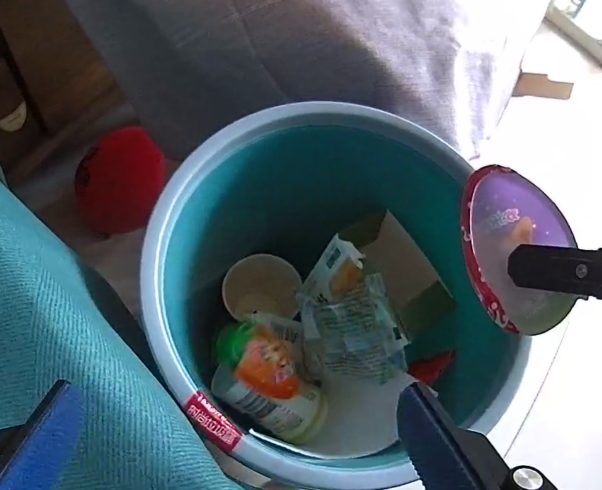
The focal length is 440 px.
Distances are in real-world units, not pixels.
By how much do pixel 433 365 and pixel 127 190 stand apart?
0.488 m

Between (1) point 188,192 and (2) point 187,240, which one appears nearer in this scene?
(1) point 188,192

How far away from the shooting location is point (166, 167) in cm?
66.1

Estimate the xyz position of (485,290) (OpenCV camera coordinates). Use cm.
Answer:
(7.7, 1.8, 16.9)

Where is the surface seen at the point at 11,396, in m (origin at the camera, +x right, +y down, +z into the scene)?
(-0.109, 0.057, 0.132)

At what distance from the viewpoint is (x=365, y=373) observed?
30.8 centimetres

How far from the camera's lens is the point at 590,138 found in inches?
33.18

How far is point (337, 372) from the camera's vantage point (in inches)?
12.84

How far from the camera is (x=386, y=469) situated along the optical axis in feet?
0.633

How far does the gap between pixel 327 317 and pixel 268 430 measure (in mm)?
108

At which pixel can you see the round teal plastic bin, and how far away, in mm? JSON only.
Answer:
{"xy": [179, 209], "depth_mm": 243}

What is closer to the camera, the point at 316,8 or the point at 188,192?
the point at 188,192

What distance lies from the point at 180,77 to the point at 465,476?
0.395m

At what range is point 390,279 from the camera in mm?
316

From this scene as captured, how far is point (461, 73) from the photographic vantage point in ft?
1.025

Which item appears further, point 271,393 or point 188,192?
point 271,393

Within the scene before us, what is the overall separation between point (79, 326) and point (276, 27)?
0.253 metres

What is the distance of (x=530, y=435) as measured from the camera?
2.110 ft
